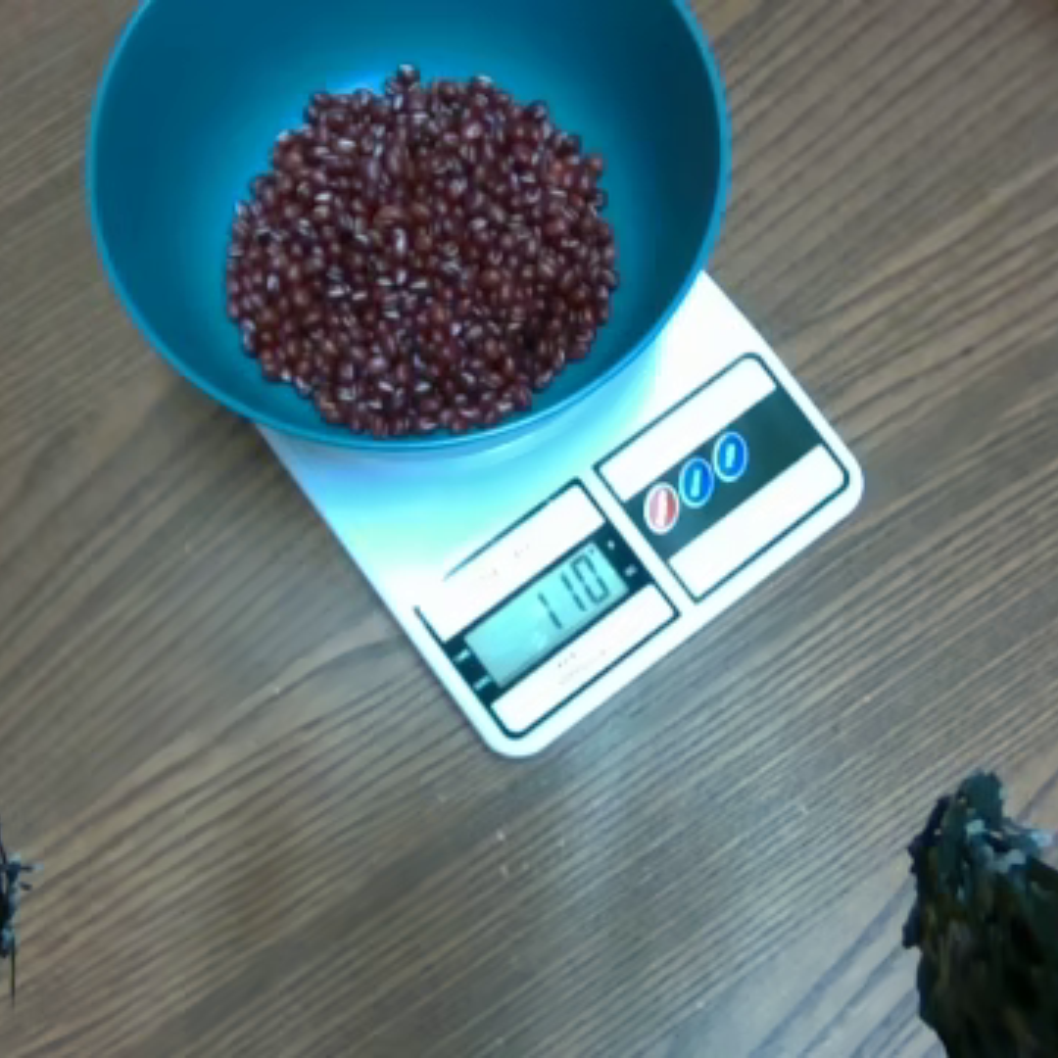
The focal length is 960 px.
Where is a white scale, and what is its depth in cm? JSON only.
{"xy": [556, 548], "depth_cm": 30.7}
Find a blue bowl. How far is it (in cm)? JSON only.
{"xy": [221, 63], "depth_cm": 28.3}
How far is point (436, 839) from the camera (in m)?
0.31
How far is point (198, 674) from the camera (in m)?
0.32
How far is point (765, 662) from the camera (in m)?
0.32
